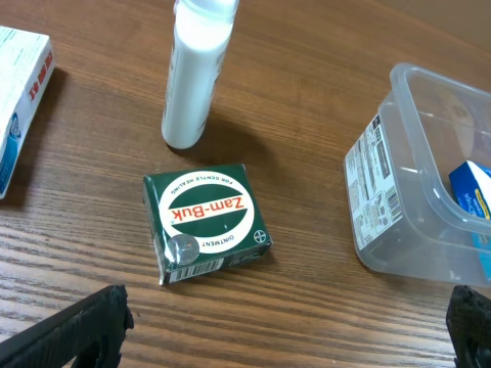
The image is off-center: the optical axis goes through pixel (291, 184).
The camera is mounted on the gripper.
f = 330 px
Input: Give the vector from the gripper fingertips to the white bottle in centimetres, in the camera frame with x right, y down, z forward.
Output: [-4.5, -12.4, 8.1]
